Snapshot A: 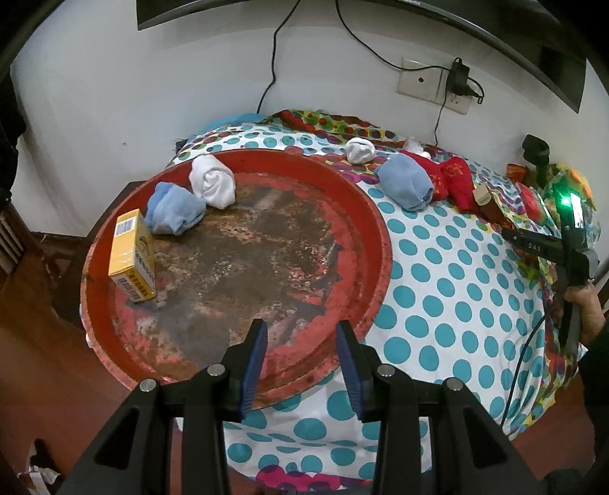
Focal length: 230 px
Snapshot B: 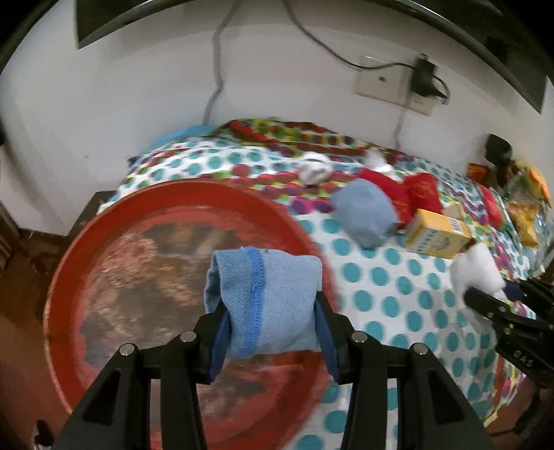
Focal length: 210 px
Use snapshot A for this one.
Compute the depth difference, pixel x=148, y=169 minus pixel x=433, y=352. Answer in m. 0.399
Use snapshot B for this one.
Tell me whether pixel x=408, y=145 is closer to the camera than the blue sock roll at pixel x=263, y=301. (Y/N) N
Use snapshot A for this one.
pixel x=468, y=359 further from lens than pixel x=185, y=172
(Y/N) N
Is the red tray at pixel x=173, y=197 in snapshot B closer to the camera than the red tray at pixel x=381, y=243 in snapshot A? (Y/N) N
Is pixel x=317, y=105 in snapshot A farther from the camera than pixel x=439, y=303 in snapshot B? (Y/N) Y
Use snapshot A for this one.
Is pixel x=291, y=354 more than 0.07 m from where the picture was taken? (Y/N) Y
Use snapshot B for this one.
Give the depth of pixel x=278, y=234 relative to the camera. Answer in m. 0.235
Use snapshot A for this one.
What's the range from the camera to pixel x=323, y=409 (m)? 0.149
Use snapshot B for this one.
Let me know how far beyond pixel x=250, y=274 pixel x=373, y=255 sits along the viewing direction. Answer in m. 0.134
